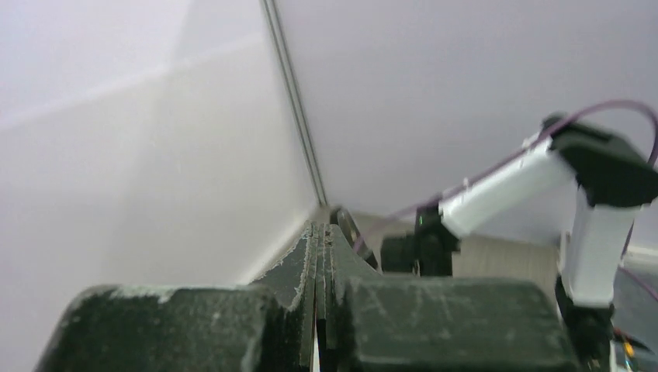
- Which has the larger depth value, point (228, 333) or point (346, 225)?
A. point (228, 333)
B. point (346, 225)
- B
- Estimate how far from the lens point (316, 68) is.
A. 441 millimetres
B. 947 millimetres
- B
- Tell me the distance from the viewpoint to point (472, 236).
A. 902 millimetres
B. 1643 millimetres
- A
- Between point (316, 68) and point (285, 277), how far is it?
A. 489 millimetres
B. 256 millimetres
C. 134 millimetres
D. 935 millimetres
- D
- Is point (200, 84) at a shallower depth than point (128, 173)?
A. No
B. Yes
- A
